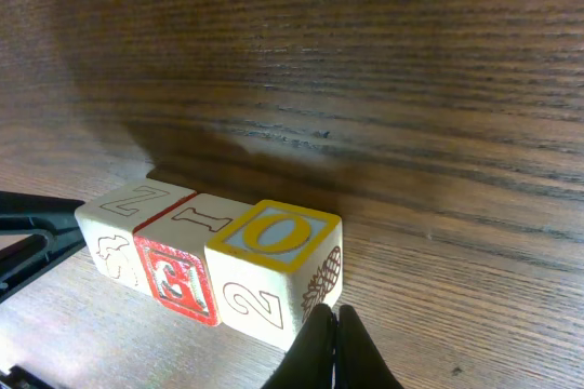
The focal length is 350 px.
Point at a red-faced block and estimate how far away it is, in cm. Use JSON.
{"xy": [170, 241], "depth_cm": 10.6}
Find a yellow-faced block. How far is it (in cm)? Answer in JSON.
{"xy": [274, 254], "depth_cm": 9.3}
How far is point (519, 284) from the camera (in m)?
0.093
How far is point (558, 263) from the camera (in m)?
0.087
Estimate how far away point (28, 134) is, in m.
0.175
